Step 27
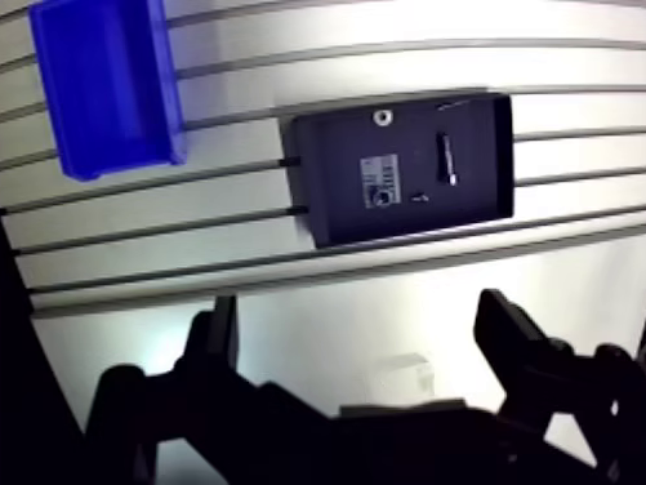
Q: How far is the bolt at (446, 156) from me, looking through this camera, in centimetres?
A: ~47.0 cm
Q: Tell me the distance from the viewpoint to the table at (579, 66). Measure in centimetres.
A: ~45.8 cm
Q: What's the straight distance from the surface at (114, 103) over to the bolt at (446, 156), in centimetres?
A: ~32.3 cm
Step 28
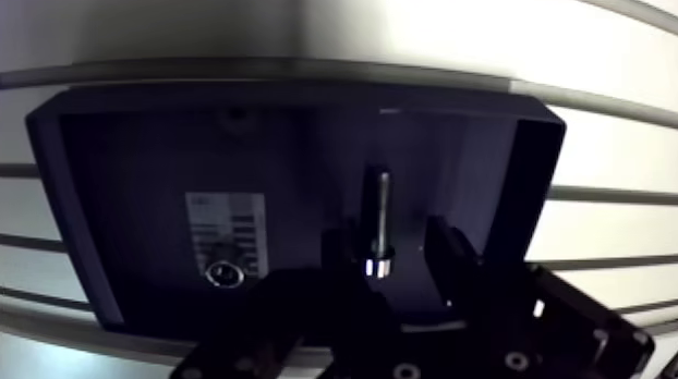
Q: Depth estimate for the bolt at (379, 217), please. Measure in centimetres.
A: ~17.7 cm
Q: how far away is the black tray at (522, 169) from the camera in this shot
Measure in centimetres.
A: ~16.8 cm
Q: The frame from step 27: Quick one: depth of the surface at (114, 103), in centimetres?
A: ~42.4 cm
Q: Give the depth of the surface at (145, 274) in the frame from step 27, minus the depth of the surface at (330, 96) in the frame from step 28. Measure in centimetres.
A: 36.2 cm
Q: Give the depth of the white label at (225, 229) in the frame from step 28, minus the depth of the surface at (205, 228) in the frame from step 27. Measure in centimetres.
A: -30.1 cm
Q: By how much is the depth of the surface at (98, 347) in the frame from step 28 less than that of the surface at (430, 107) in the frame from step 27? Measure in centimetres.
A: 22.5 cm
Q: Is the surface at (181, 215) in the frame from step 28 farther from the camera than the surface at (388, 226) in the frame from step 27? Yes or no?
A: no
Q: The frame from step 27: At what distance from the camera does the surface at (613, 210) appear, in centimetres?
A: ~53.6 cm
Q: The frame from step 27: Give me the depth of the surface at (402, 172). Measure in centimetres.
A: ~47.9 cm
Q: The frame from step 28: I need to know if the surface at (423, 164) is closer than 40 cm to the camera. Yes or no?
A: yes
